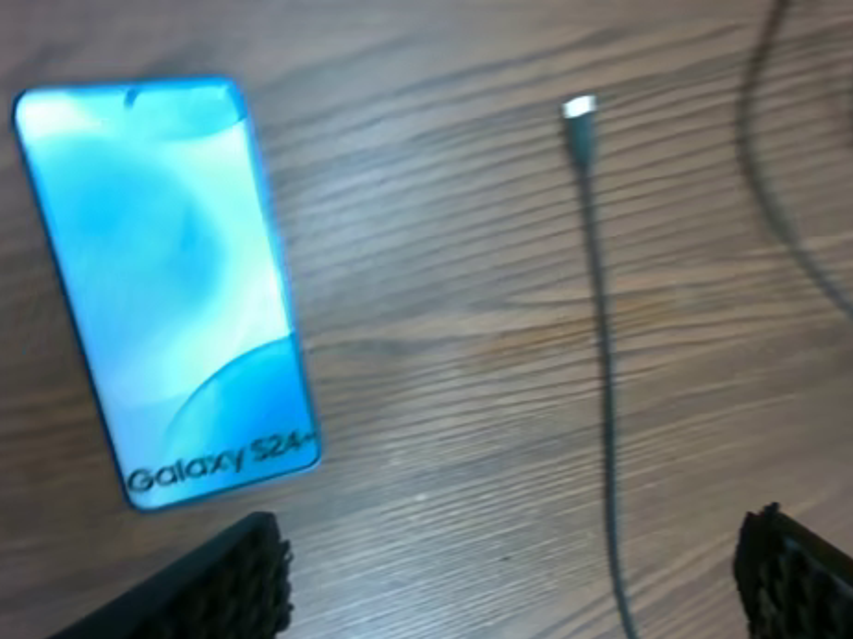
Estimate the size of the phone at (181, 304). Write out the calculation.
True size ≈ 15.5 cm
Edge pixels: (122, 84), (230, 487)
Size in the image = √((230 - 122)² + (487 - 84)²) = 417 px
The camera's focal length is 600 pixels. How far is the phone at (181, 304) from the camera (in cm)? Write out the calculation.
Depth = focal length × true size / size in the image = 600 × 15.5 / 417 = 22.3 cm
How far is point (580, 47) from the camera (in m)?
0.282
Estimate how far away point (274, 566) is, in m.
0.095
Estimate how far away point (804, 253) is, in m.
0.350
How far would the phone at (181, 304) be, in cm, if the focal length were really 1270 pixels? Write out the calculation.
Depth = focal length × true size / size in the image = 1270 × 15.5 / 417 = 47.2 cm
